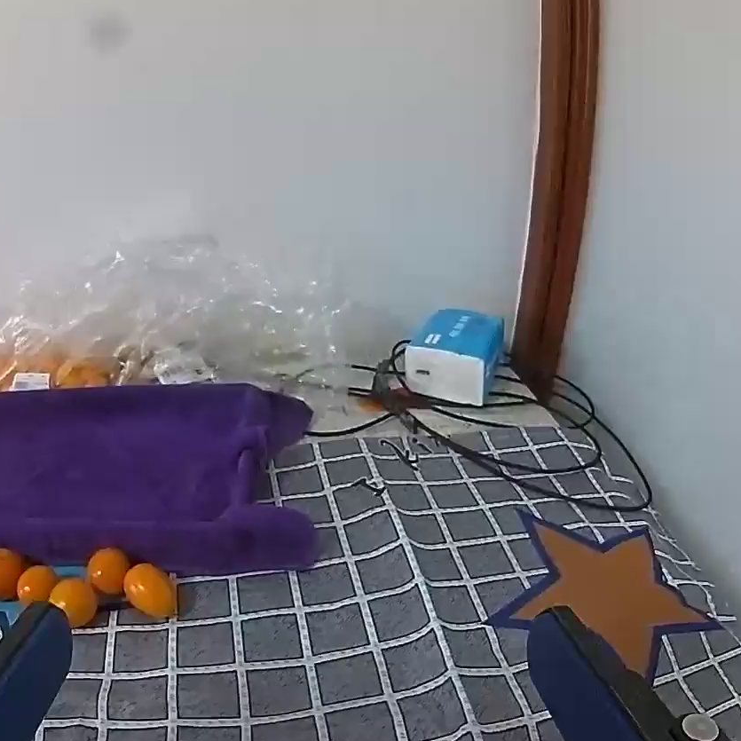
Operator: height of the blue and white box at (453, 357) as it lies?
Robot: 5.4 cm.
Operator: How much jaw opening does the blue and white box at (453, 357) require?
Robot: 9.8 cm.
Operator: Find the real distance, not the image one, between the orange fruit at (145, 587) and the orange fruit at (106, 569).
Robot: 3.5 cm.
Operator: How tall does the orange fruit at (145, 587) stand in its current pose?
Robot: 2.1 cm.
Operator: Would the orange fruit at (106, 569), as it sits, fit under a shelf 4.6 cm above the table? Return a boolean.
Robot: True
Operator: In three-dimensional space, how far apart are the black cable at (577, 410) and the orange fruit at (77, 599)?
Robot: 56.9 cm.
